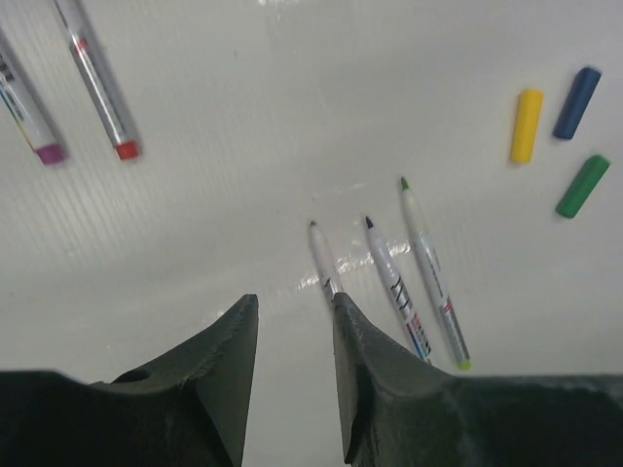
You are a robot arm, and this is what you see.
which one is more distant the point at (3, 142) or the point at (457, 34) -> I think the point at (457, 34).
The point at (481, 259) — depth? In inches, please. No need to be exact. -> Somewhere near 10 inches.
Between the point at (177, 168) and the point at (530, 48), what's the distance? In inches, please. No need to be exact. -> roughly 8 inches
How long would a straight line from the point at (481, 259) to the point at (3, 142) be? In inches, please. No need to be exact. -> roughly 11 inches
What depth does the camera see the point at (162, 140) at? In inches, please. No need to be exact. -> I'd say 8 inches.
Find the distance between the point at (177, 168) and the camera. In inches, please. No need to be exact. -> It's roughly 8 inches from the lens.
please estimate depth for the point at (530, 48)
In inches, please. No need to be exact. -> That's 9 inches.
how far away is the point at (171, 268) from the camera in this shot
In inches, please. No need to be exact. -> Around 8 inches.
